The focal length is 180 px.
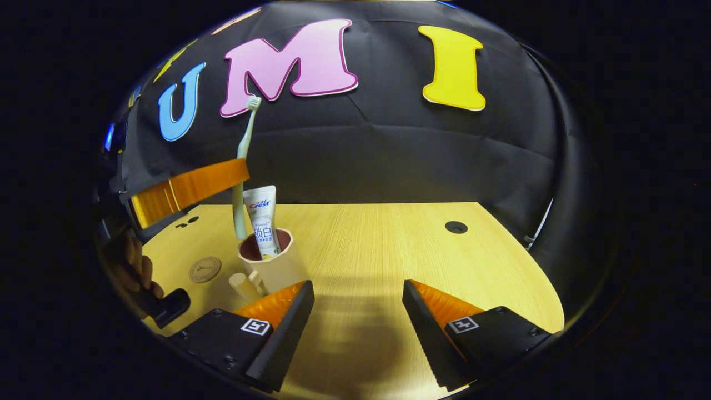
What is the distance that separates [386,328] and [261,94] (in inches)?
21.59

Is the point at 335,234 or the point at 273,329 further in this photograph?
the point at 335,234

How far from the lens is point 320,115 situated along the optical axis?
1.137 ft

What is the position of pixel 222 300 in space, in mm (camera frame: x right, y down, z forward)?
(-217, 177, 187)

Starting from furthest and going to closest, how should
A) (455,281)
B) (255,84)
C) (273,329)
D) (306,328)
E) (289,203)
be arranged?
(289,203), (255,84), (455,281), (306,328), (273,329)

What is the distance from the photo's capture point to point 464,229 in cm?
32.8

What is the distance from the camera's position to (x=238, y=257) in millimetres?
296

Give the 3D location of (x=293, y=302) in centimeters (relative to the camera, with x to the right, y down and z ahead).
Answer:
(-4.3, 7.6, 10.0)

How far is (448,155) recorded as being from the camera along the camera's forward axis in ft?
1.26

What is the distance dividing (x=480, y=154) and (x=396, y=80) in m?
0.29

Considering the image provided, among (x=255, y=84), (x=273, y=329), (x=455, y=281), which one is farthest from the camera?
(x=255, y=84)

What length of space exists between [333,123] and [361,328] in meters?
0.42

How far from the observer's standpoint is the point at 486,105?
0.29 m

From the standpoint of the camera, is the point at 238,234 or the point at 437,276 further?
the point at 437,276

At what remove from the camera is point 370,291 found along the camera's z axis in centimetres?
21.8

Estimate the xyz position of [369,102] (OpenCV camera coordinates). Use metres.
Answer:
(0.028, -0.249, 0.324)

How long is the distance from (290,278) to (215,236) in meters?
0.35

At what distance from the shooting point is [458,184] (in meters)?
0.43

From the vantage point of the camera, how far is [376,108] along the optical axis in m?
0.33

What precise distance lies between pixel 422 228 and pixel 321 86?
16.06 inches

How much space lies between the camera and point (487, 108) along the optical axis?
0.29 m

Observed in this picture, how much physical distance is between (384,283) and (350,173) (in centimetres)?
30.7
